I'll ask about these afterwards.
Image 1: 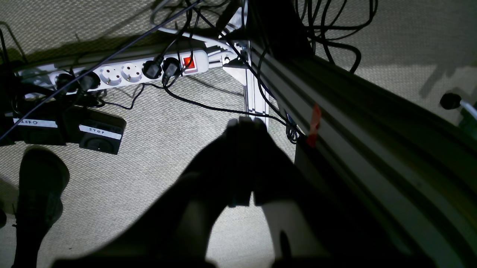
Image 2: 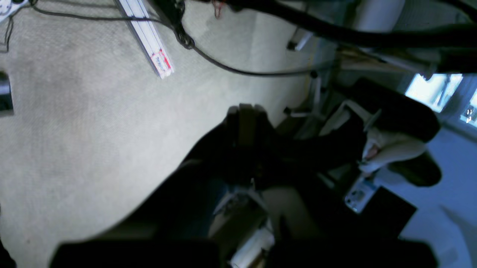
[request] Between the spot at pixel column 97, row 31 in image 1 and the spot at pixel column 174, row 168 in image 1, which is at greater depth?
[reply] the spot at pixel column 174, row 168 in image 1
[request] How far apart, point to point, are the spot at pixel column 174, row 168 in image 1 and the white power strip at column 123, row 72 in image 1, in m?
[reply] around 0.329 m
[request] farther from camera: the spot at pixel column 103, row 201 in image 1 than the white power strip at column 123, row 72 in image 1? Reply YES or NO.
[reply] YES
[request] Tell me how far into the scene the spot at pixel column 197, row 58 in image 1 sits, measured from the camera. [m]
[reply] around 0.413 m
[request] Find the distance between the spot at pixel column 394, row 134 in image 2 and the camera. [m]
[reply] around 1.347 m
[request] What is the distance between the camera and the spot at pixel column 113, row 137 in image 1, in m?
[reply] around 0.499 m
